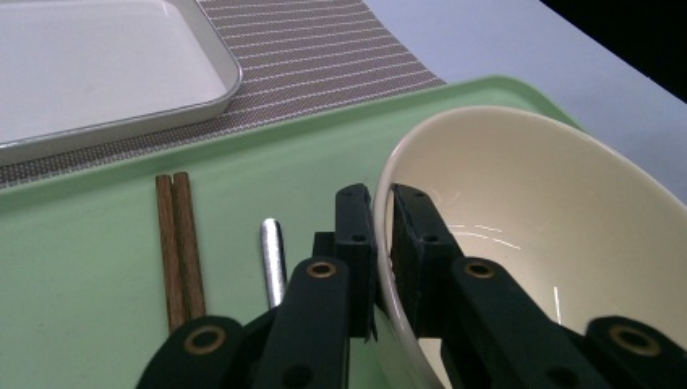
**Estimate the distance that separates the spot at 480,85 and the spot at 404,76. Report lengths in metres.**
about 0.061m

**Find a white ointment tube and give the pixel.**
This image doesn't seem to have a white ointment tube in it.

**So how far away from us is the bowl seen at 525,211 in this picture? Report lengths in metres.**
about 0.151m

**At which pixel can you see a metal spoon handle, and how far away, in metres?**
273,260, 0.160m

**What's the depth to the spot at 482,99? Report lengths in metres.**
about 0.279m

